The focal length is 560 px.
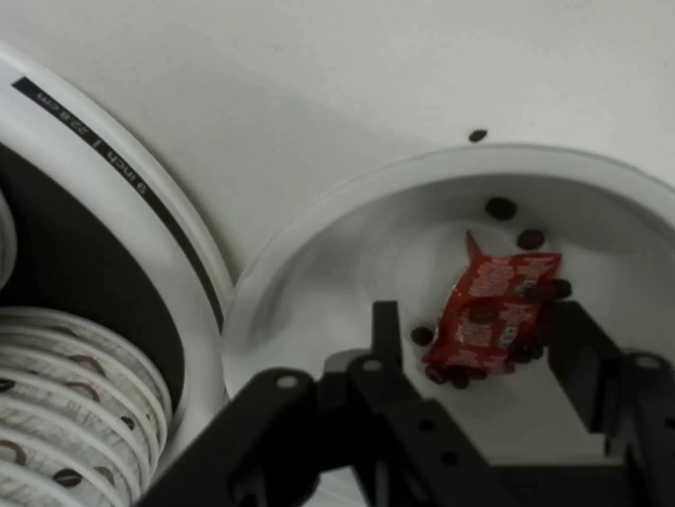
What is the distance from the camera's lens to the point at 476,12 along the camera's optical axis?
15.9 centimetres

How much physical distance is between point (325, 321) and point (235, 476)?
0.121 metres

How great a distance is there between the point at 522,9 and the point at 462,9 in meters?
0.017

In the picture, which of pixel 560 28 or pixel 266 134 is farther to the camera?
pixel 266 134

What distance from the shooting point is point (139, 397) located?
0.206 m

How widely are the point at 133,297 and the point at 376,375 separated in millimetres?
106

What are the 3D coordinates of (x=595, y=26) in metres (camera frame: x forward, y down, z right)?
(0.158, -0.066, 0.074)

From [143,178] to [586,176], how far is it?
4.97 inches

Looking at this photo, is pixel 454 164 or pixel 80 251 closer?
pixel 454 164

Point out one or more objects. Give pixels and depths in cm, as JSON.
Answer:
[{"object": "red packet", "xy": [495, 319], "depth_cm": 20.2}, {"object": "white bowl", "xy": [516, 159], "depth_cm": 12.7}]

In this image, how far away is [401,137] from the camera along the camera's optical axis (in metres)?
0.182

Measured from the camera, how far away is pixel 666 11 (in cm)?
15.5

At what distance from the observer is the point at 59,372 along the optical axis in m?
0.186

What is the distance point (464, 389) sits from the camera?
226mm

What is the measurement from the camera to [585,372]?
0.447ft

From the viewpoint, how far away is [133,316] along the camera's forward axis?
0.655 feet

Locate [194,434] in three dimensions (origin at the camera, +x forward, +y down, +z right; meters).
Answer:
(0.225, 0.072, -0.056)

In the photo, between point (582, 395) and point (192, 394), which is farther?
point (192, 394)
